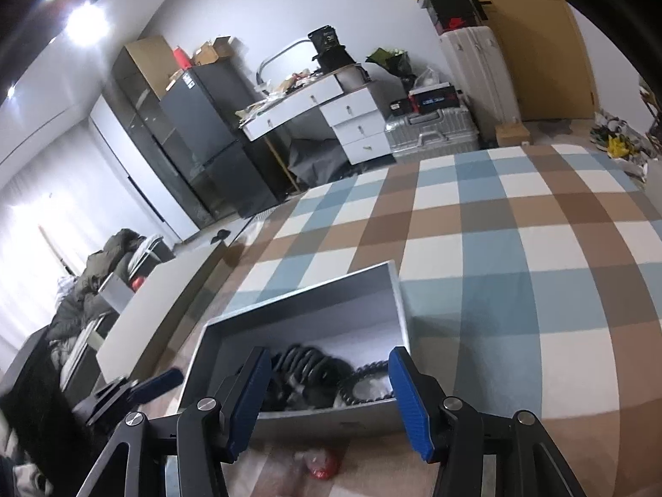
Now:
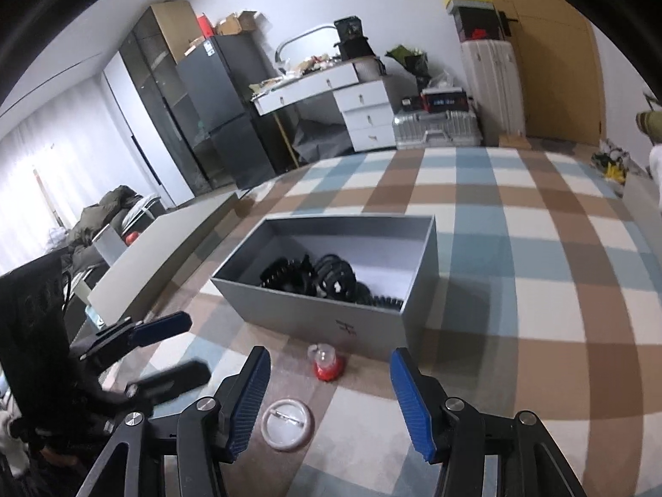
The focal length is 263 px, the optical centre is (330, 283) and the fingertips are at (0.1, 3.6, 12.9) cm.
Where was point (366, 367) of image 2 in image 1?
[363, 459]
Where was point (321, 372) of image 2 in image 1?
[314, 475]
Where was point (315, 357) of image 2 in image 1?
[306, 461]
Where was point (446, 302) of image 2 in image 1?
[458, 361]
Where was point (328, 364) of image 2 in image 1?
[320, 466]
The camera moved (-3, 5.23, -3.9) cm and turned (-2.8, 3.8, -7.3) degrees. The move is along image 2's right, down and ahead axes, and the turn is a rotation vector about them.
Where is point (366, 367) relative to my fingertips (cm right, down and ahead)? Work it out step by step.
Same point in image 1: (363, 459)
Lens distortion: too large to triangulate
Estimated depth ≈ 19.0 cm
Right of the camera ≈ 2.7 cm
Down from the camera ≈ 6.3 cm
From the fingertips = (right, down, depth) − fingertips = (2.7, 6.3, 19.0) − (0.1, 3.6, 12.9) = (2.6, 2.7, 6.1) cm
Between the fingers? no
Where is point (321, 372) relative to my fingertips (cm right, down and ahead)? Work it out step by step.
Same point in image 1: (314, 475)
Lens distortion: too large to triangulate
Estimated depth ≈ 19.0 cm
Right of the camera ≈ -0.7 cm
Down from the camera ≈ 6.7 cm
From the fingertips = (right, down, depth) − fingertips = (-0.7, 6.7, 19.0) − (0.1, 3.6, 12.9) = (-0.8, 3.1, 6.1) cm
Between the fingers? no
